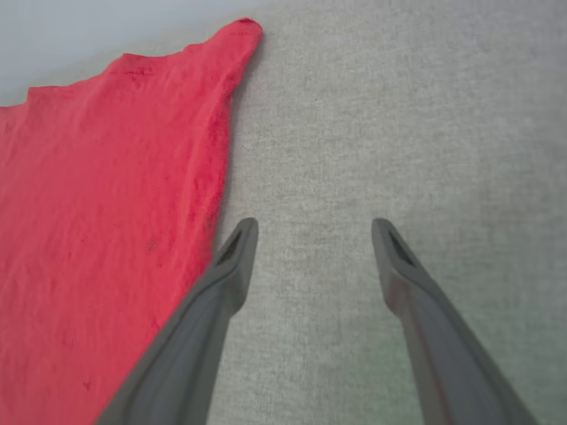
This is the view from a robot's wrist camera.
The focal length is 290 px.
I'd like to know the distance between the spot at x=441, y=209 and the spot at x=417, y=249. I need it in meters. Approximately 0.022 meters
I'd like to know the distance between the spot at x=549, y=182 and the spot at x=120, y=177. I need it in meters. Approximately 0.252 meters
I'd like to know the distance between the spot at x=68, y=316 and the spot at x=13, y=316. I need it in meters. Approximately 0.055 meters
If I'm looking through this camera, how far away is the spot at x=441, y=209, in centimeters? Approximately 12.8 centimeters
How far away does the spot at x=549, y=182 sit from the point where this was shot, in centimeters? Approximately 11.6 centimeters
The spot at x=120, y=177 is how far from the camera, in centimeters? Approximately 21.1 centimeters
